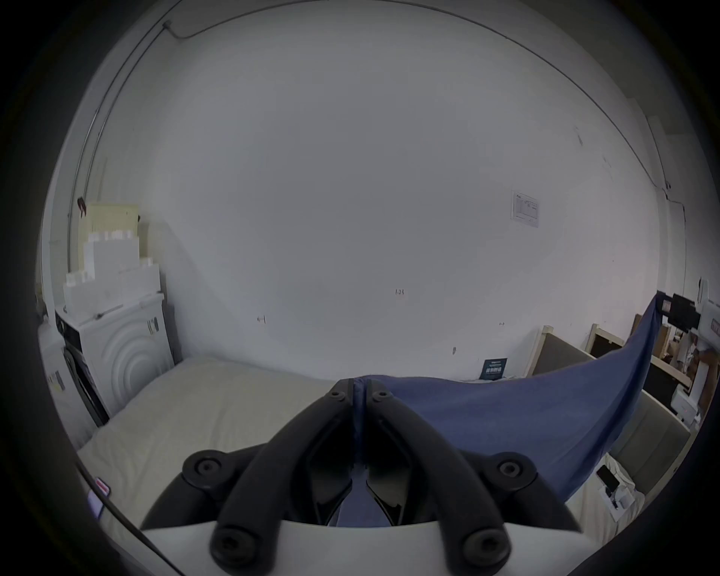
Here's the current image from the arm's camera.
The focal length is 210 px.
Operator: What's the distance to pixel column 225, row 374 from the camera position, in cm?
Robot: approximately 84.2 cm
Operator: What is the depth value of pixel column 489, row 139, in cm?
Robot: approximately 79.2 cm
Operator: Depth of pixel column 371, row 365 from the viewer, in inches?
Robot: approximately 39.6 in
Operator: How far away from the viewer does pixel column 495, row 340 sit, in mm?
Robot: approximately 1005 mm
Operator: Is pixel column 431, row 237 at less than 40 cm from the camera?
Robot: no
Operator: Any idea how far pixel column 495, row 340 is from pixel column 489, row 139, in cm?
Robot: approximately 108.8 cm
